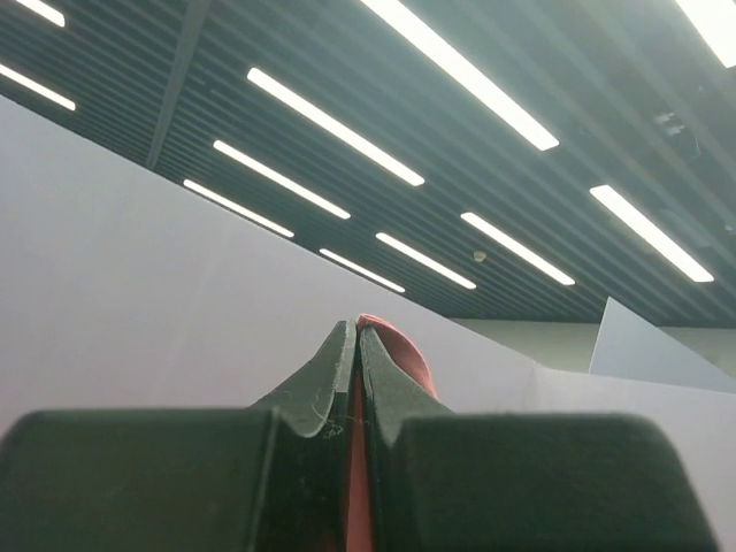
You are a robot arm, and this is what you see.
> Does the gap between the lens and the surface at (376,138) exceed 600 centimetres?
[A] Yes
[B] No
[B] No
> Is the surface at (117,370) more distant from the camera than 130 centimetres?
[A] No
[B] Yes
[A] No
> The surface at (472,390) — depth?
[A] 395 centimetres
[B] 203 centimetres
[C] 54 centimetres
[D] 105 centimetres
[D] 105 centimetres
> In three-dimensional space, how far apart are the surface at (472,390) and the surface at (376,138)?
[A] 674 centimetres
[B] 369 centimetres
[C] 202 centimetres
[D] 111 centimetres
[C] 202 centimetres
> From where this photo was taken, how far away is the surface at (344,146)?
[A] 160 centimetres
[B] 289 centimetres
[B] 289 centimetres
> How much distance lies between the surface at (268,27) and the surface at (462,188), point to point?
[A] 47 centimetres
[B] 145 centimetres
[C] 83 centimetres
[B] 145 centimetres
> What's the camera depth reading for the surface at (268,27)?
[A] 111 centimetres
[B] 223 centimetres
[B] 223 centimetres
